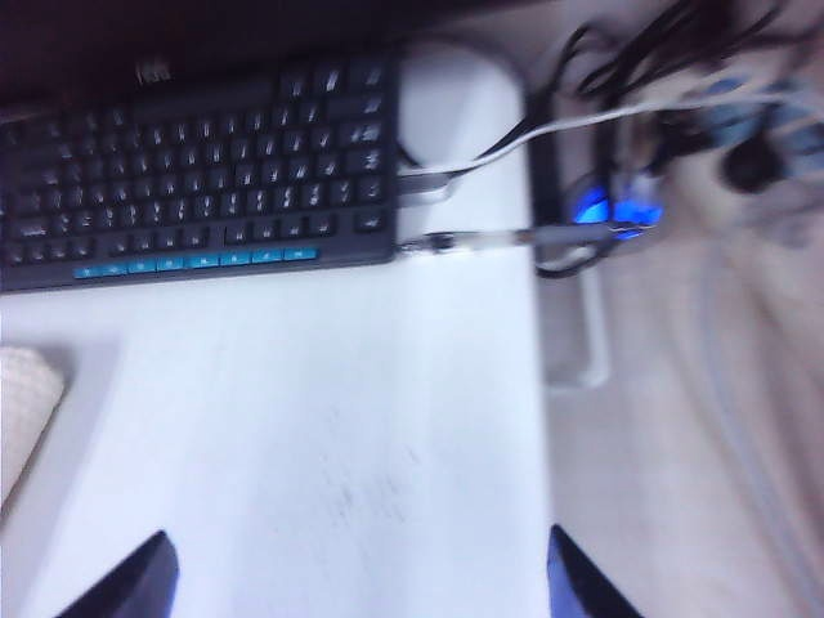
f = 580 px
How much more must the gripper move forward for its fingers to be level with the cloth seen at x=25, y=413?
0.189 m along the approach axis.

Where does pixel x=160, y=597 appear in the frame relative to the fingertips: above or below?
In the frame, pixel x=160, y=597 is below the fingertips.

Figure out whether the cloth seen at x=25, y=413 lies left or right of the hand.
For the cloth seen at x=25, y=413, it's left.

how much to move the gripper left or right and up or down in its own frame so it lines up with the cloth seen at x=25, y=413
The gripper should go 0.221 m left and 0.147 m down.

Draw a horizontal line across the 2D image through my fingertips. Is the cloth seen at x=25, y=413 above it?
Yes.

